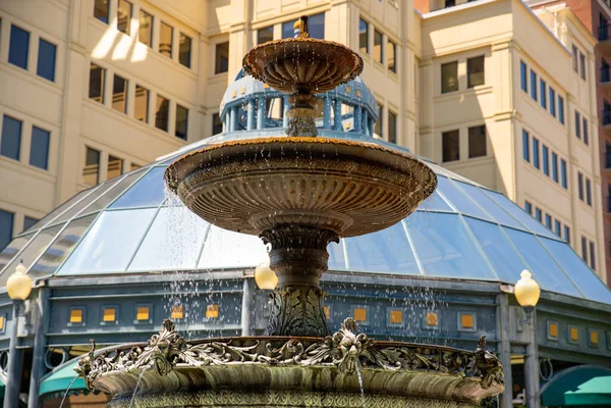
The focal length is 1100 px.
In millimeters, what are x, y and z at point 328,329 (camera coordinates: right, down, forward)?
(223, 1225, 10719)

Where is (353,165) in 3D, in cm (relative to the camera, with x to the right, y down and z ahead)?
(44, -35, 1012)

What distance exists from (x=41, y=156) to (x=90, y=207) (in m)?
12.5

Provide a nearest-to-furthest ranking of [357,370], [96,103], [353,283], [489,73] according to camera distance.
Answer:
1. [357,370]
2. [353,283]
3. [96,103]
4. [489,73]

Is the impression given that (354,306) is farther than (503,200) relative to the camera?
No

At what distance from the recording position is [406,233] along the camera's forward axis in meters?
21.1

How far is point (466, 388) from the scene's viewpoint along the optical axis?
33.2ft

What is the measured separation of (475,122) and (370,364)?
36.2 meters

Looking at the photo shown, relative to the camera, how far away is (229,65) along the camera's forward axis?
41.6 metres

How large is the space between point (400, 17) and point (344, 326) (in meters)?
35.6

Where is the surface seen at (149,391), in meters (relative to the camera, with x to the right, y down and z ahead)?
(-1.39, 1.67, 9.81)

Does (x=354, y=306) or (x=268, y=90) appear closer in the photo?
(x=354, y=306)

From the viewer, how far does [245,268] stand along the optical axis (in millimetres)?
18500

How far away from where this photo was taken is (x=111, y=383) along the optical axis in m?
10.3

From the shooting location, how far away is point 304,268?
426 inches

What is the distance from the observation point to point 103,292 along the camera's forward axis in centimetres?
1911

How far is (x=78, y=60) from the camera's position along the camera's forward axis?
3634cm

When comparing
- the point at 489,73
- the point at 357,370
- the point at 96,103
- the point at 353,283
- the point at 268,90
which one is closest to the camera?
the point at 357,370

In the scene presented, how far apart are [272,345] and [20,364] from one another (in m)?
11.2

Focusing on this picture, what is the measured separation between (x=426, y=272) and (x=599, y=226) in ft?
113

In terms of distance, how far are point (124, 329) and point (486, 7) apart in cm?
3017

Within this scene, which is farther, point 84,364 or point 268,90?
point 268,90

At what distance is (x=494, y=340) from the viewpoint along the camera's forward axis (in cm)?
1912
